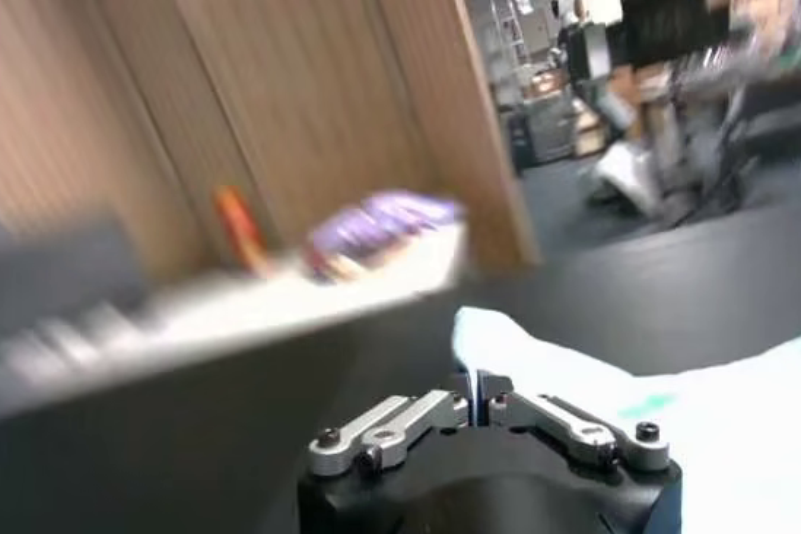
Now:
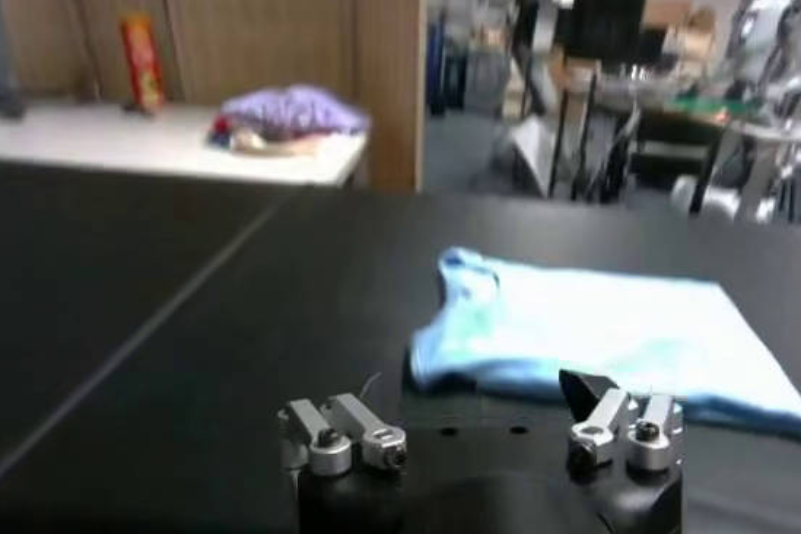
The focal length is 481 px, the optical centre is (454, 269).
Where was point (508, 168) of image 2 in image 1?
[606, 202]
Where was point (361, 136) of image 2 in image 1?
[454, 224]
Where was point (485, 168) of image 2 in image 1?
[582, 211]
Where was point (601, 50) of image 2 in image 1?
[665, 49]
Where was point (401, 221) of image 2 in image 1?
[536, 307]
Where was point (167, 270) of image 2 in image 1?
[278, 463]
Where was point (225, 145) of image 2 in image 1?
[326, 278]
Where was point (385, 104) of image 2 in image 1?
[468, 181]
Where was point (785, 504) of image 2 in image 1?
out of view
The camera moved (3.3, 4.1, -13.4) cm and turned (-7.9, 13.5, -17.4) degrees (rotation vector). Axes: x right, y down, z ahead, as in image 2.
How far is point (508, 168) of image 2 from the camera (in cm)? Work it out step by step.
In image 1: (606, 202)
Lens distortion: small
Corrected for the turn = (606, 202) rotated by (7.9, -13.5, 17.4) degrees = (514, 169)
Disparity in x = 514 - 508 = 6 px, too small to triangulate
Depth by eye ~ 391.1 cm
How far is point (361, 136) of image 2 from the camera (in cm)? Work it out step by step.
In image 1: (454, 224)
Lens distortion: small
Corrected for the turn = (454, 224) rotated by (7.9, -13.5, 17.4) degrees = (364, 139)
Disparity in x = 364 - 361 = 3 px, too small to triangulate
Depth by eye ~ 109.2 cm
